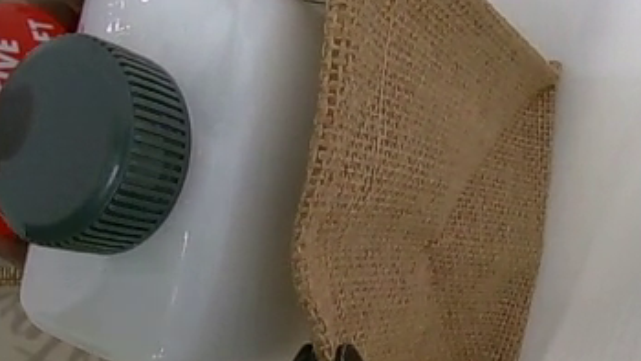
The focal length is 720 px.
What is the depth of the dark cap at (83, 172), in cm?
11.7
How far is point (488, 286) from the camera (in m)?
0.232
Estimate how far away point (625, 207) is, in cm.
24.3
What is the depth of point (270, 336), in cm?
13.8
